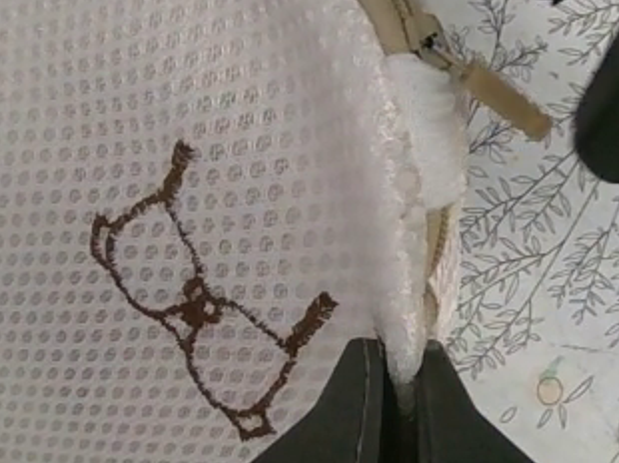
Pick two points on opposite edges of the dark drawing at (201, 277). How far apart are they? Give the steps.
True span ≈ 4.6 cm
Endpoints: (134, 205), (291, 373)
Span in the image = √((291 - 134)² + (373 - 205)²) = 230 px
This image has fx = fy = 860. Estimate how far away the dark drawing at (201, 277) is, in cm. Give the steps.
Depth = focal length · true span / span in the image = 860 · 4.6 / 230 = 17.2 cm
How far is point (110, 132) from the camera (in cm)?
17.0
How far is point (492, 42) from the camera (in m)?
0.270
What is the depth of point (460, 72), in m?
0.132
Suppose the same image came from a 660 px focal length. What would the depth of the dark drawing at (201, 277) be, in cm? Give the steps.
Depth = focal length · true span / span in the image = 660 · 4.6 / 230 = 13.2 cm
